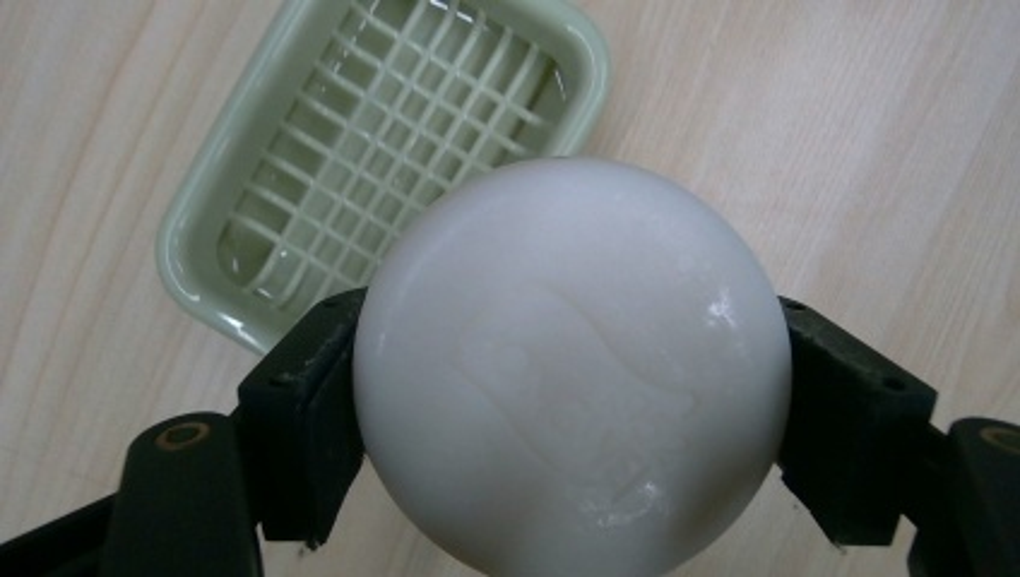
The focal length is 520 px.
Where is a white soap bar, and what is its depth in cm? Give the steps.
Location: (571, 349)
Endpoints: (354, 367), (790, 367)
Size in the image = 790 - 354 = 436 px
Physical size ≈ 6.4 cm
Depth = focal length · physical size / size in the image = 520 · 6.4 / 436 = 7.6 cm
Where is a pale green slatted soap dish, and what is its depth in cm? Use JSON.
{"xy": [398, 94], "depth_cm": 15.7}
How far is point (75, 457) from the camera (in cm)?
17.3
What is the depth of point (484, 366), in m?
0.071
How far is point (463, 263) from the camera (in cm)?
7.2
